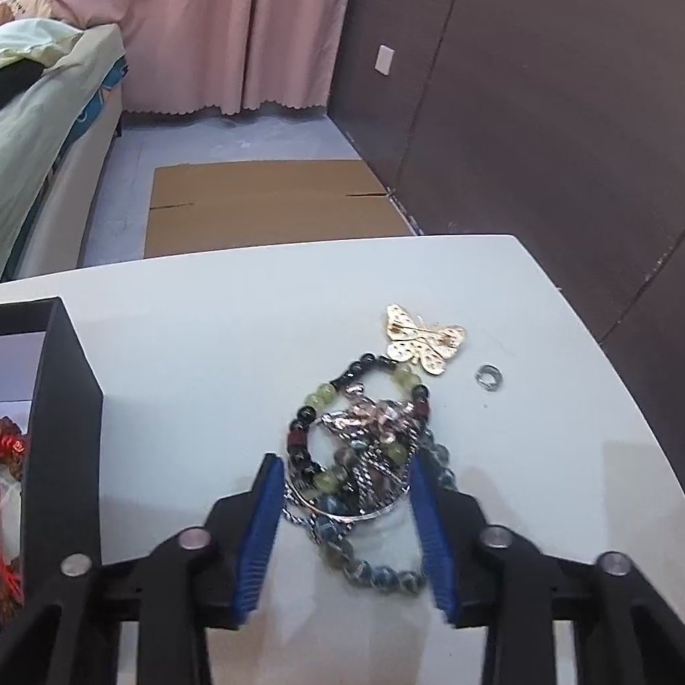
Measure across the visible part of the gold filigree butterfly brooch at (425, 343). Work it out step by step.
Actual size ≈ 3.7 cm
Edge pixels: (385, 330), (455, 354)
Size in pixels = √((455 − 385)² + (354 − 330)²) = 74 px
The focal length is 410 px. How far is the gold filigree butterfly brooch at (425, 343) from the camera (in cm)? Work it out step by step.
Depth = focal length × actual size / size in pixels = 410 × 3.7 / 74 = 20.5 cm
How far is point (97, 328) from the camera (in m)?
0.173
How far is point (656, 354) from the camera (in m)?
0.475
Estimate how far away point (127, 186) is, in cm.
99.2
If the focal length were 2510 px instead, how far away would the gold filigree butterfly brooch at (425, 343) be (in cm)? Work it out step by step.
Depth = focal length × actual size / size in pixels = 2510 × 3.7 / 74 = 125.5 cm
